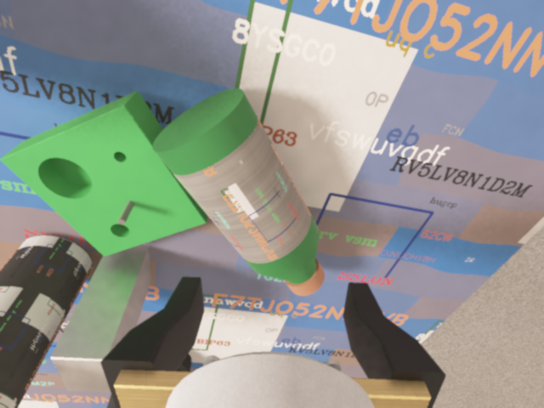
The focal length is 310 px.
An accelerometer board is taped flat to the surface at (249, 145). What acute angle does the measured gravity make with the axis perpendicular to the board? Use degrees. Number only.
50

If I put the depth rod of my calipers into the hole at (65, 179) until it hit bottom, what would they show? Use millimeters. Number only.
15

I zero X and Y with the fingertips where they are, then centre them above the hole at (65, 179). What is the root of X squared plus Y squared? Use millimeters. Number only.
122

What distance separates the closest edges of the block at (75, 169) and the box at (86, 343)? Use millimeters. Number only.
8

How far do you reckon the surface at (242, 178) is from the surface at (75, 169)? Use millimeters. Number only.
120

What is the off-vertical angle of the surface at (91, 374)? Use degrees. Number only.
90

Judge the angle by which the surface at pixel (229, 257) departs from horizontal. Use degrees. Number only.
0

